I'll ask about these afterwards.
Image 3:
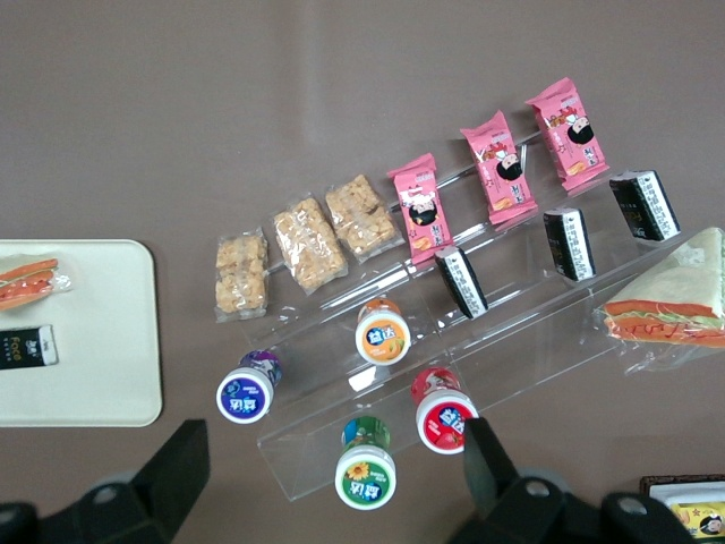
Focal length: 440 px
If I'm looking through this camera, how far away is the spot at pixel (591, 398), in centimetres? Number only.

62.0

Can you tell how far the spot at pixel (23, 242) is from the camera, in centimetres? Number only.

58.7

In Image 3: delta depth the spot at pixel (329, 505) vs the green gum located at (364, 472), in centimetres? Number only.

25.8

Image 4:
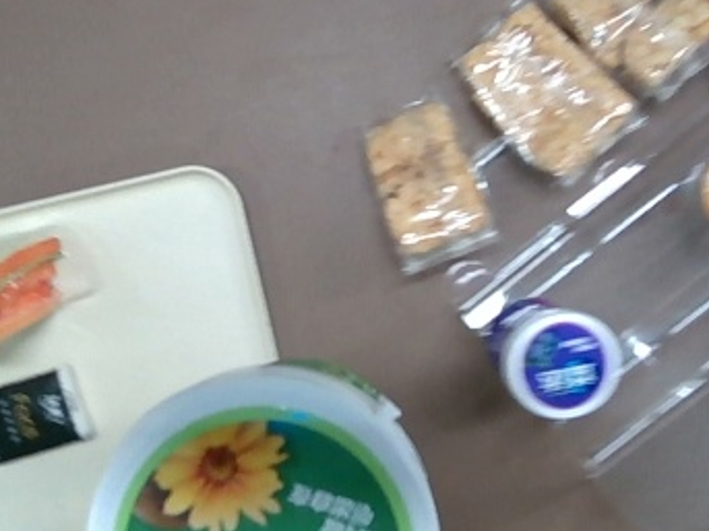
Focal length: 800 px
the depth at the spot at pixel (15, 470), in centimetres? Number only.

57.9

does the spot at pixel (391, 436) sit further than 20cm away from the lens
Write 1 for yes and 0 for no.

0

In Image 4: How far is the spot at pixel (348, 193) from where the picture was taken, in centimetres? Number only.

56.7

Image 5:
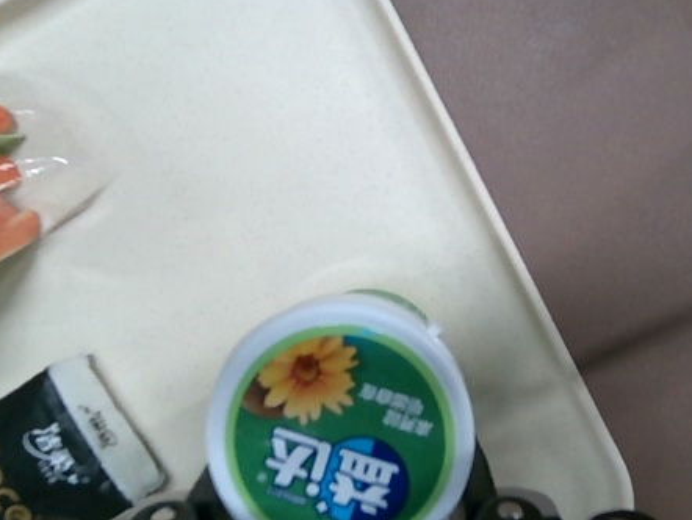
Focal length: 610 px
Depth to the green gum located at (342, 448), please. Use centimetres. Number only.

11.7

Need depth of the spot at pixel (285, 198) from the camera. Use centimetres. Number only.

21.1

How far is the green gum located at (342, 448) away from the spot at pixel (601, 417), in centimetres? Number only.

12.3

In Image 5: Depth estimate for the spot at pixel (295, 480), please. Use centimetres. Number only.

11.9

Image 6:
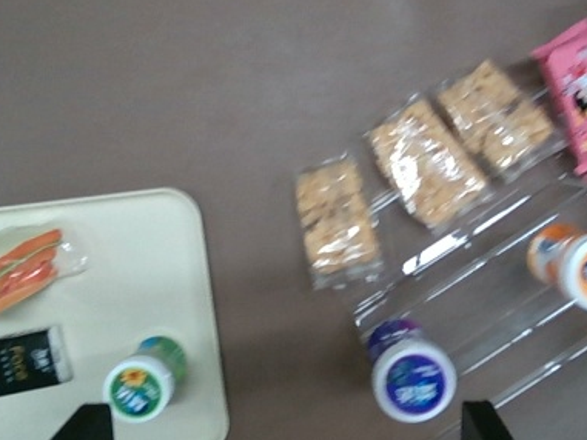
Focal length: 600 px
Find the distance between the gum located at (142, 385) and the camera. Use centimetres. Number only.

50.0

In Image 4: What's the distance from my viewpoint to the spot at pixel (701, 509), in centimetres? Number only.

57.7

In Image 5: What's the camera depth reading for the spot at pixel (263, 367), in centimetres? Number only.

12.0

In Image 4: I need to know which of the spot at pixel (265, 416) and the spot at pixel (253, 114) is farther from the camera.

spot at pixel (253, 114)

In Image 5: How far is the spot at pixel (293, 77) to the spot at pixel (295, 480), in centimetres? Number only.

13.7

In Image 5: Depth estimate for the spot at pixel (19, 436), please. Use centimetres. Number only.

20.4

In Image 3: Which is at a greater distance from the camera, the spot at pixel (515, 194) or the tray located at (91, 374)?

tray located at (91, 374)

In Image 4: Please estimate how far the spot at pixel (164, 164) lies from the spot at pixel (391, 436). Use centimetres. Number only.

48.2

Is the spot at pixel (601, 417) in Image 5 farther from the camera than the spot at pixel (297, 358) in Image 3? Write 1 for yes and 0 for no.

0

